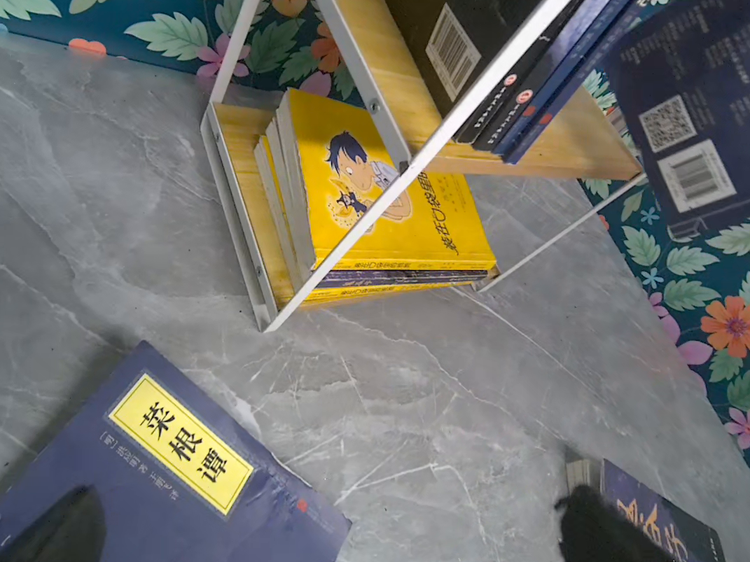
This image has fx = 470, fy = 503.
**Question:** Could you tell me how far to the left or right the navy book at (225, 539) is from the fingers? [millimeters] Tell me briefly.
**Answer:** From here, 64 millimetres left.

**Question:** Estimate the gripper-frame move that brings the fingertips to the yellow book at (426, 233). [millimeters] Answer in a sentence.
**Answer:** The hand-frame displacement from the fingertips to the yellow book at (426, 233) is 86 millimetres right, 92 millimetres down and 321 millimetres forward.

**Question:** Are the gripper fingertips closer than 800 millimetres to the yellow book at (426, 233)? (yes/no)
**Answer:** Yes.

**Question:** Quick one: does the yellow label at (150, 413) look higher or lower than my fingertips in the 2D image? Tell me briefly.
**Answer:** The yellow label at (150, 413) is higher in the 2D image.

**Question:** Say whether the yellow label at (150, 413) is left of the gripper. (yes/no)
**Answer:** Yes.

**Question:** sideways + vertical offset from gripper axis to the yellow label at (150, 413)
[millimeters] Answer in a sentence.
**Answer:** Move the gripper 111 millimetres left and 128 millimetres down.

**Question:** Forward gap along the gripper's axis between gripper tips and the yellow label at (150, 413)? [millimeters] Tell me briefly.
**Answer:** Still 156 millimetres.

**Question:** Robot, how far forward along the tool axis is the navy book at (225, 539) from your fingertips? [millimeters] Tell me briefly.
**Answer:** About 118 millimetres, forward only.

